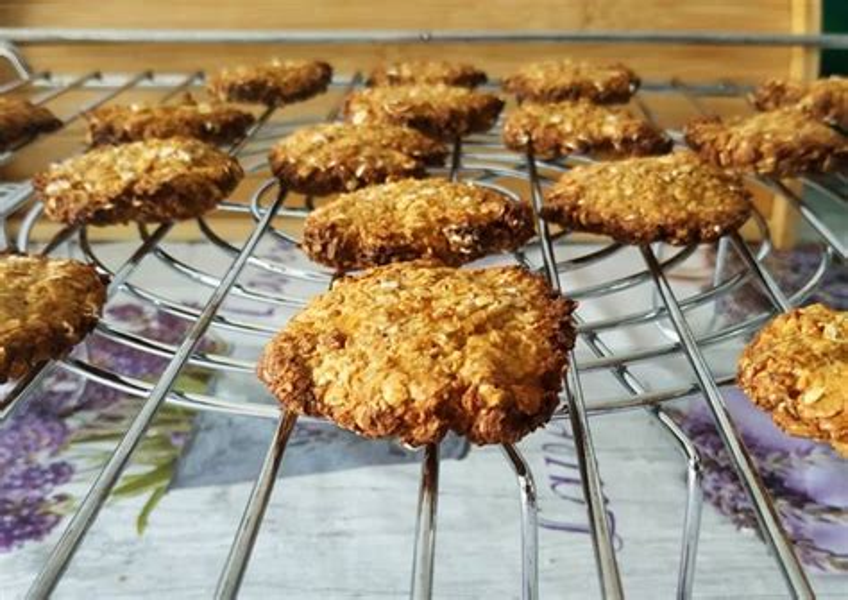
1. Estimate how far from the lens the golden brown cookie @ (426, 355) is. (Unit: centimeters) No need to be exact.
33 cm or so.
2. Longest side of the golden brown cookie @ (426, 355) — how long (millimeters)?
It's about 65 mm long.
